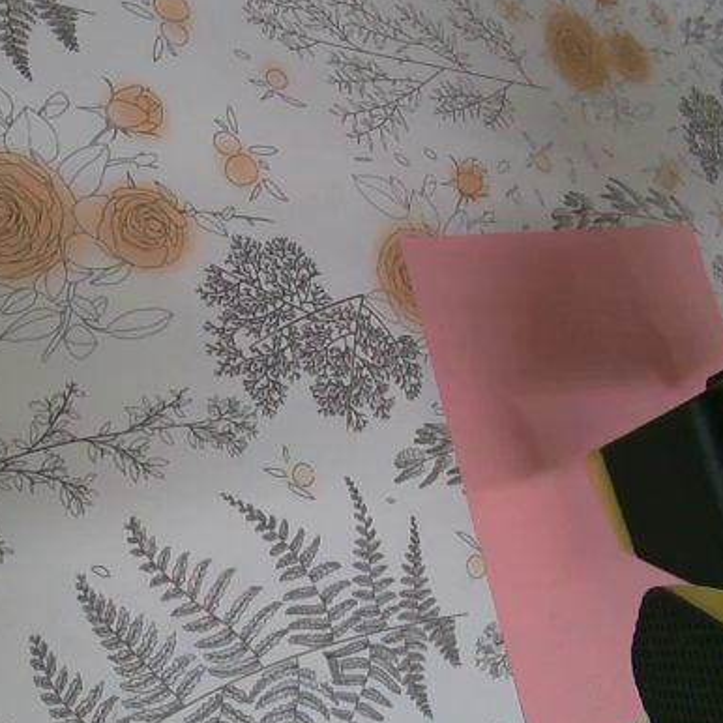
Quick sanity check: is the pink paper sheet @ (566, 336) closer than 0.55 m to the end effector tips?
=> Yes
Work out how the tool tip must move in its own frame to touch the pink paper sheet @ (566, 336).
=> 0.122 m right, 0.052 m down, 0.204 m forward
